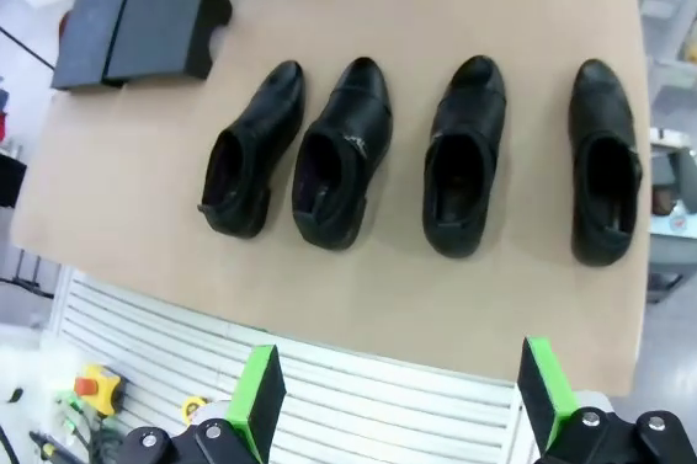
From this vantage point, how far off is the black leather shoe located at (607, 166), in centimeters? approx. 45.5 cm
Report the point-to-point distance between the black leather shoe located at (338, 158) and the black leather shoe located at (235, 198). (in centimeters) approx. 13.4 cm
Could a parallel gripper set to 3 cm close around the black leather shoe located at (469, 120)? no
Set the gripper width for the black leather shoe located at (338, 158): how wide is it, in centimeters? approx. 9.7 cm
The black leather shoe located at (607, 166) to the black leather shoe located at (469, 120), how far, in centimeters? approx. 16.3 cm
